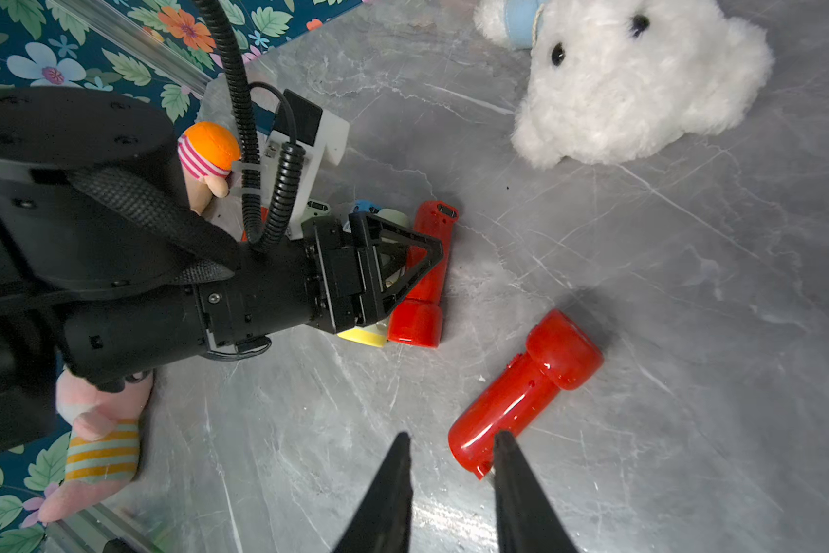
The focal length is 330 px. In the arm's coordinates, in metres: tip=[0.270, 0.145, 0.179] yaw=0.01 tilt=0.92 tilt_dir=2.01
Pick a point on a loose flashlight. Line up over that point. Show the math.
Loose flashlight: pixel (518, 398)
Where the gripper would land: (558, 414)
Offset right in the image: about -0.018 m
Offset up in the image: about 0.010 m
Image right, in the arm's axes = (cos(yaw), sin(yaw)) = (cos(0.01), sin(0.01)) = (1.000, 0.010)
Image up, in the arm's axes = (-sin(yaw), cos(yaw)) = (-0.010, 1.000)
Move = offset right * image right + offset up * image up = -0.018 * (1.000, 0.010) + 0.010 * (-0.010, 1.000) = (-0.018, 0.010) m
Goal = tip + move = (0.270, 0.145) + (-0.018, 0.010) = (0.252, 0.155) m
Distance to move = sqrt((-0.018)^2 + 0.010^2) = 0.021 m
Lined up before the move (within 0.02 m)? 0.021 >= 0.02, so no
